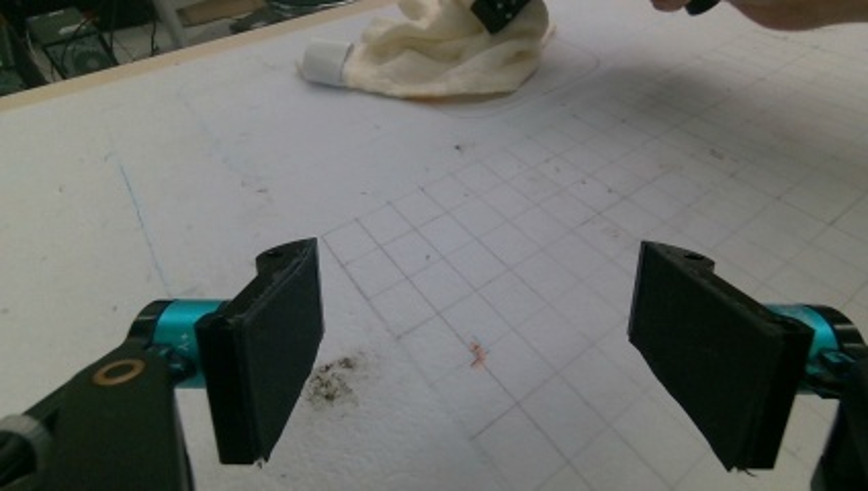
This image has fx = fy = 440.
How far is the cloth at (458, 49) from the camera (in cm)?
32.6
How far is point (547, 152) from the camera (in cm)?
26.2
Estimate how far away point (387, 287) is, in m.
0.193
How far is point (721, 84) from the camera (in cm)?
31.7
